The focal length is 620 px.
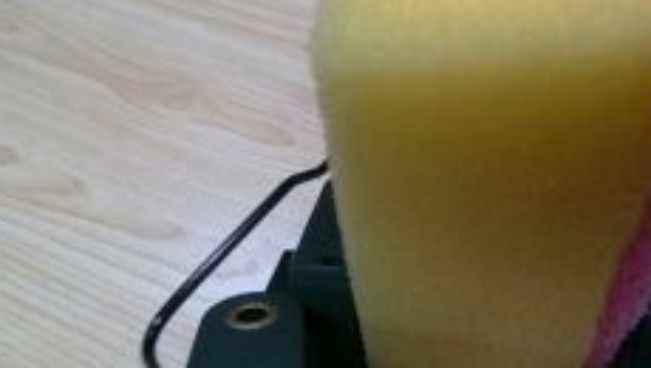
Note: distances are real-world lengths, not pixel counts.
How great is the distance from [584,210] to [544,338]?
0.059 ft

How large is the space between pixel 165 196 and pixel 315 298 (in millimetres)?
187

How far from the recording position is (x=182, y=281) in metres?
0.227

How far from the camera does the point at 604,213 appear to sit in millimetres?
41

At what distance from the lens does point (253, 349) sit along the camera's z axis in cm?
6.7

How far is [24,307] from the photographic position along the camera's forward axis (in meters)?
0.227

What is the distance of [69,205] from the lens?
0.256 m

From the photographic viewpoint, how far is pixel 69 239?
0.803ft

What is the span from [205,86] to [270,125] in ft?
0.137

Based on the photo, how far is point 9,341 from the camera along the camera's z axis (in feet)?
0.720

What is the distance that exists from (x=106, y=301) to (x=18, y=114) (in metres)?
0.114

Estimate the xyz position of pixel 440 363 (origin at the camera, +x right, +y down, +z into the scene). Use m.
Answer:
(0.012, 0.018, 0.061)

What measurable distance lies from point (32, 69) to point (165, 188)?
107 millimetres

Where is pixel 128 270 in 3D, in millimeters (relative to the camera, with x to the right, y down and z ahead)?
(-69, 31, 233)

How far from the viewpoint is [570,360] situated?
5.7 cm

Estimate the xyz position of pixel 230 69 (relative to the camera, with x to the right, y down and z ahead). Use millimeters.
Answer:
(-43, -54, 302)

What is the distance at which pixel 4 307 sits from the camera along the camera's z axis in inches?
8.99
